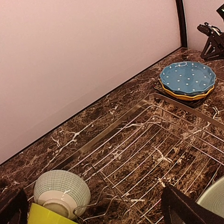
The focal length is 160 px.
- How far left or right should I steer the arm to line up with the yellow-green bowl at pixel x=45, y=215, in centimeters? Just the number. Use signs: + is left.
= 7.1
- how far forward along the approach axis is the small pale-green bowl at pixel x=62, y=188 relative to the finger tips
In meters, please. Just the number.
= 0.108
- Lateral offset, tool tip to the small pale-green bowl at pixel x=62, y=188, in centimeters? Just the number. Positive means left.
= 5.1
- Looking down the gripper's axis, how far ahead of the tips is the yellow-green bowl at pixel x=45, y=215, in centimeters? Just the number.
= 5.5
